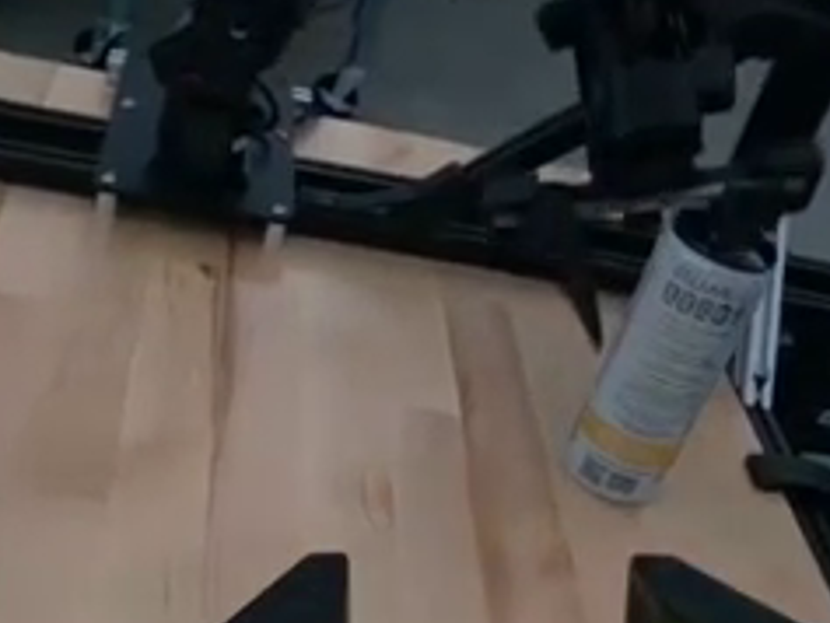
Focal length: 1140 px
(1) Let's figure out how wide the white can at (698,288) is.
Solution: Maybe 6.1 cm.
